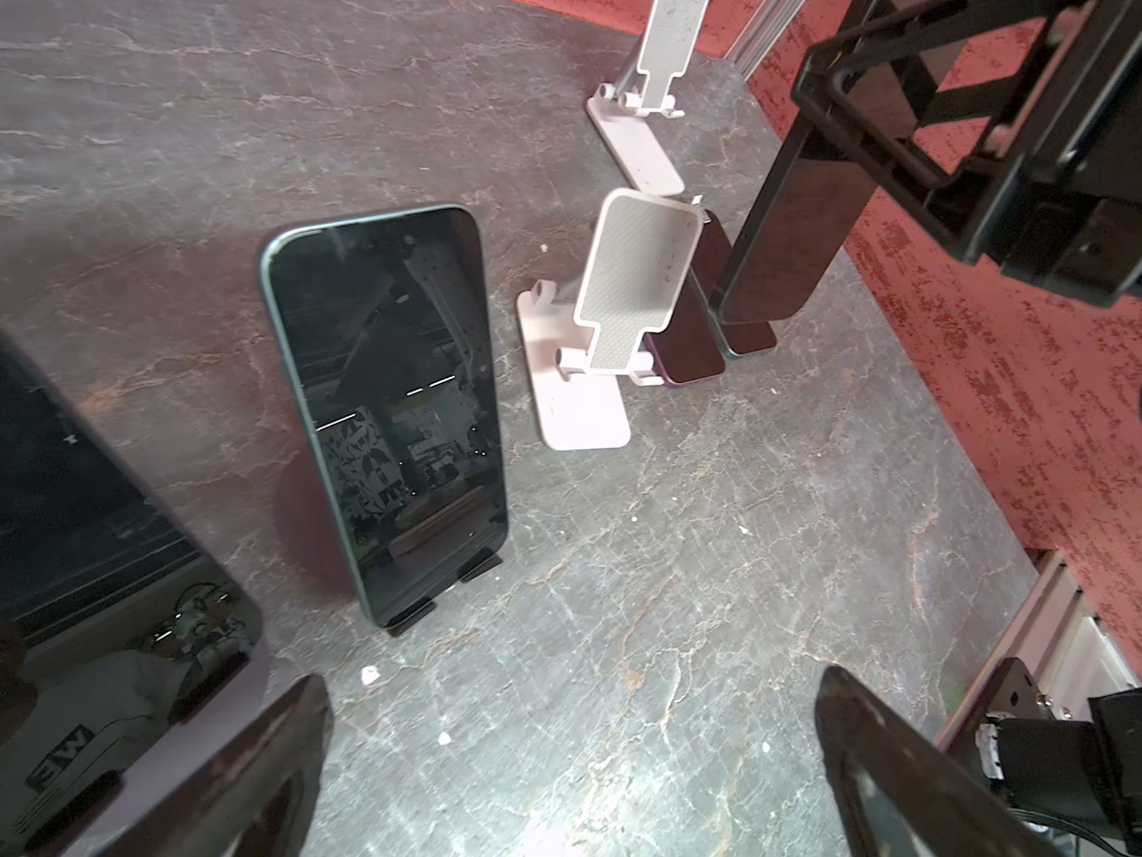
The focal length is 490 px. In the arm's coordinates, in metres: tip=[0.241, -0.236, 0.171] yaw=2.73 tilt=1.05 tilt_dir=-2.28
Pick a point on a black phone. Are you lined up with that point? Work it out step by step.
Black phone: at (373, 287)
Spot straight below the gripper: (410, 701)
Error right in the image ≈ -0.052 m
Error up in the image ≈ 0.102 m
Image right, in the arm's axes = (cos(yaw), sin(yaw)) = (cos(2.73), sin(2.73)) = (-0.916, 0.400)
Image up, in the arm's axes = (-sin(yaw), cos(yaw)) = (-0.400, -0.916)
Move = error right × image right + error up × image up = -0.052 × (-0.916, 0.400) + 0.102 × (-0.400, -0.916) = (0.007, -0.114) m
Target = tip + move = (0.241, -0.236) + (0.007, -0.114) = (0.248, -0.350) m
Length of the move = √(0.007² + (-0.114)²) = 0.114 m
Lined up (within 0.02 m)? 0.114 ≥ 0.02, so no
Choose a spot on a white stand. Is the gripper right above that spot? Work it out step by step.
White stand: at (648, 220)
Spot straight below the gripper: (410, 701)
Error right in the image ≈ 0.065 m
Error up in the image ≈ 0.202 m
Image right, in the arm's axes = (cos(yaw), sin(yaw)) = (cos(2.73), sin(2.73)) = (-0.916, 0.400)
Image up, in the arm's axes = (-sin(yaw), cos(yaw)) = (-0.400, -0.916)
Move = error right × image right + error up × image up = 0.065 × (-0.916, 0.400) + 0.202 × (-0.400, -0.916) = (-0.140, -0.159) m
Target = tip + move = (0.241, -0.236) + (-0.140, -0.159) = (0.101, -0.395) m
Length of the move = √((-0.140)² + (-0.159)²) = 0.212 m
Lined up (within 0.02 m)? 0.212 ≥ 0.02, so no
